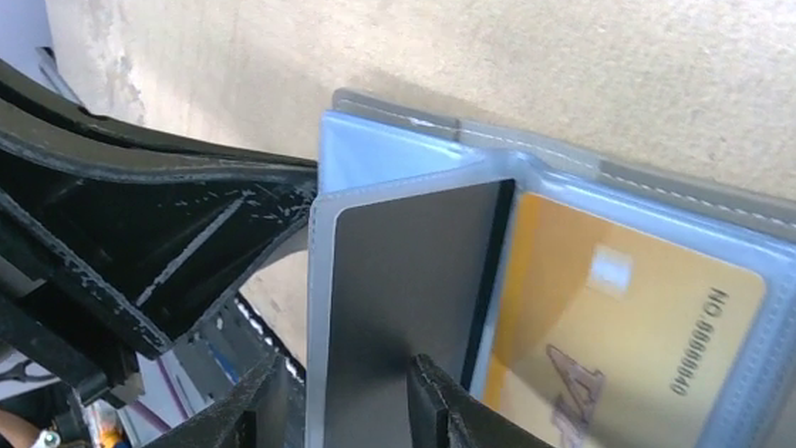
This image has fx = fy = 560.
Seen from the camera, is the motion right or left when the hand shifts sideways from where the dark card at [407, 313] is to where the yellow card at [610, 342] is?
right
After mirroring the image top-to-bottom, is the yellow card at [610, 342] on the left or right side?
right
